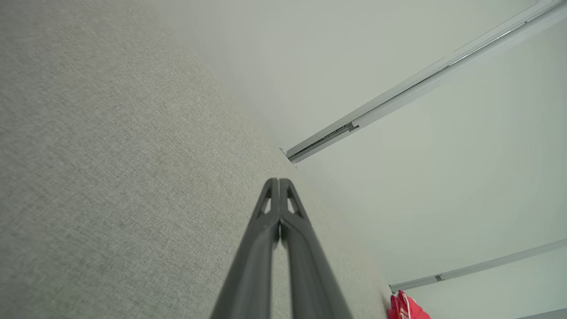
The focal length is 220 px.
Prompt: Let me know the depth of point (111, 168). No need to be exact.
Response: About 15cm.

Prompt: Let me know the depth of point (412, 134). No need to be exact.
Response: About 73cm.

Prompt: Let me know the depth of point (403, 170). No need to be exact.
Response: About 81cm.

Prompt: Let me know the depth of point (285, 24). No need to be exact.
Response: About 59cm.

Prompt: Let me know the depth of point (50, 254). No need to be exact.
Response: About 11cm.

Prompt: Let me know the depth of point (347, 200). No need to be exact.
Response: About 91cm.

